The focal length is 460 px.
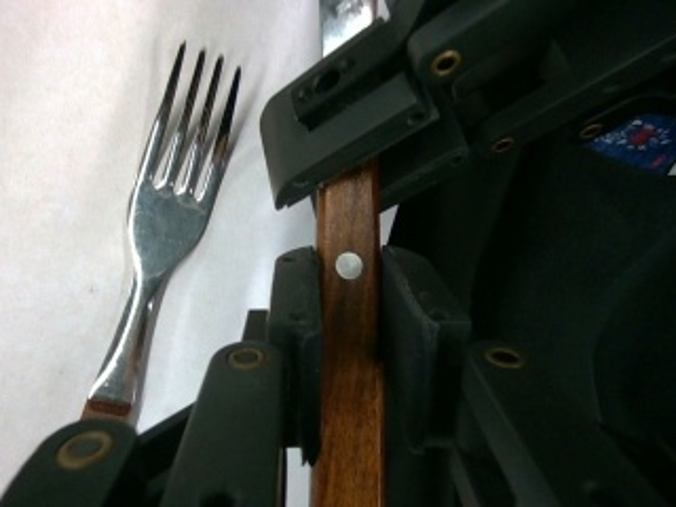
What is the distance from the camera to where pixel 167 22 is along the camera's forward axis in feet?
0.457

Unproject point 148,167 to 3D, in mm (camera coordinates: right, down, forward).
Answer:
(-58, -26, 138)

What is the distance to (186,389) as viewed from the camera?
0.144 meters

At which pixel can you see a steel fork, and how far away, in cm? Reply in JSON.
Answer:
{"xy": [163, 212], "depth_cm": 13.9}

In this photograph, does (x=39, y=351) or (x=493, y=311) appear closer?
(x=39, y=351)

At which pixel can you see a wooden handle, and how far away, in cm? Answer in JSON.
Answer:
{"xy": [349, 349], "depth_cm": 8.4}

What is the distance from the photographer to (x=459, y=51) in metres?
0.087

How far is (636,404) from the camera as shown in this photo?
0.213 m

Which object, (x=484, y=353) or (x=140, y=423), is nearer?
(x=484, y=353)

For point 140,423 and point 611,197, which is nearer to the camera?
point 140,423

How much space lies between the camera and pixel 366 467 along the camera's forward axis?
87 millimetres

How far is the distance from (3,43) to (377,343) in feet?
0.443

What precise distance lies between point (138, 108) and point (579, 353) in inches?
8.32

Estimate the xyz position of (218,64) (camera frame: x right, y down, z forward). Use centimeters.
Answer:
(-3.8, -6.0, 14.4)

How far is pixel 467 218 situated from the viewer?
202 millimetres

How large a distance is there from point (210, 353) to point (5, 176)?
0.263 feet

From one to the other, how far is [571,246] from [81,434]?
0.212 m

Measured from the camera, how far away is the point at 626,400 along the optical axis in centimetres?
21.5

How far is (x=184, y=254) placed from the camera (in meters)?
0.142
